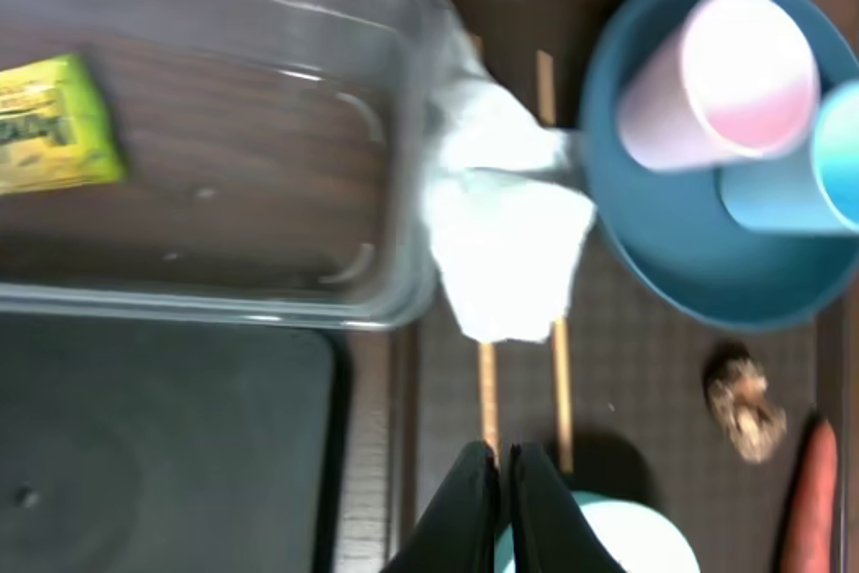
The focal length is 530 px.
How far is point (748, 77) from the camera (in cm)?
27.0
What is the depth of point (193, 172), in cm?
25.7
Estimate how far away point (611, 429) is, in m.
0.319
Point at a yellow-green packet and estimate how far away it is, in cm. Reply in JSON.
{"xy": [44, 123], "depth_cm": 22.7}
